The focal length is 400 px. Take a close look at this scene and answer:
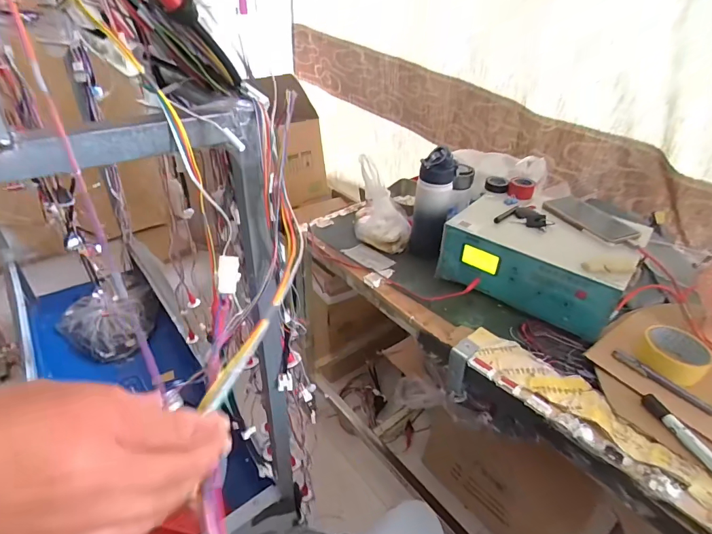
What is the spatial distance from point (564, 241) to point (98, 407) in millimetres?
718

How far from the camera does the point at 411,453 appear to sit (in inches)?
53.35

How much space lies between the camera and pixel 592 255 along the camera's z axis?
2.152ft

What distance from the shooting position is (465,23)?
43.18 inches

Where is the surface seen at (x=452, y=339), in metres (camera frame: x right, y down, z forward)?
(0.166, 0.124, 0.680)

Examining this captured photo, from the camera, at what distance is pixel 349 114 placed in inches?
61.33

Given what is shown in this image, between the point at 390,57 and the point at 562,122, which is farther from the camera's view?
the point at 390,57

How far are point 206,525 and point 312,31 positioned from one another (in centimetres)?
170.2

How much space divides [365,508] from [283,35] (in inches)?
83.51

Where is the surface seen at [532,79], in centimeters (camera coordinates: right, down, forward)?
(44.0, -46.9, 98.7)

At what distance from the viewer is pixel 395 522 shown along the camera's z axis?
2.451 ft

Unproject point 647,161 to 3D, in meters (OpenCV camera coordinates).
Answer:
(0.689, -0.250, 0.934)

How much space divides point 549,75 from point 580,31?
0.10 metres

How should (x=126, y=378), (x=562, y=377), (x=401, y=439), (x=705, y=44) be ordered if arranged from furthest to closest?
1. (x=126, y=378)
2. (x=401, y=439)
3. (x=705, y=44)
4. (x=562, y=377)

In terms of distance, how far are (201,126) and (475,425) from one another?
0.85m

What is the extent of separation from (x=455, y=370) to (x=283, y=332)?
29.8 centimetres

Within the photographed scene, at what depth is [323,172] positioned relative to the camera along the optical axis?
5.466 ft

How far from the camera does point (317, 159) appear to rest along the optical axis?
5.352ft

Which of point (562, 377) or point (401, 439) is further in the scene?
point (401, 439)

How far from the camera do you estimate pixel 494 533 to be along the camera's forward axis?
3.558ft

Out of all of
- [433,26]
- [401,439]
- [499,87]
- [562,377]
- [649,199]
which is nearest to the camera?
[562,377]

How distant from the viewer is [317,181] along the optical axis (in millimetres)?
1674

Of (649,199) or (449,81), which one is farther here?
(449,81)
